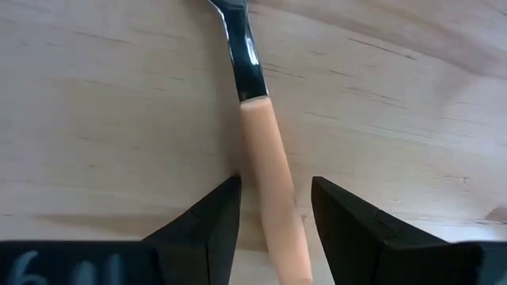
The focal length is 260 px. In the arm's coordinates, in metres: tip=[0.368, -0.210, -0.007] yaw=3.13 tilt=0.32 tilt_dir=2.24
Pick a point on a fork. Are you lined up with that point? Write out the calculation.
Fork: pixel (265, 150)
Spot straight below the gripper: (279, 189)
Error right in the image ≈ -0.006 m
Error up in the image ≈ 0.021 m
Image right, in the arm's axes = (cos(yaw), sin(yaw)) = (cos(3.13), sin(3.13)) = (-1.000, 0.012)
Image up, in the arm's axes = (-sin(yaw), cos(yaw)) = (-0.012, -1.000)
Move = error right × image right + error up × image up = -0.006 × (-1.000, 0.012) + 0.021 × (-0.012, -1.000) = (0.006, -0.021) m
Goal = tip + move = (0.368, -0.210) + (0.006, -0.021) = (0.374, -0.231) m
Length of the move = √(0.006² + (-0.021)²) = 0.022 m
Lined up (within 0.02 m)? 0.022 ≥ 0.02, so no
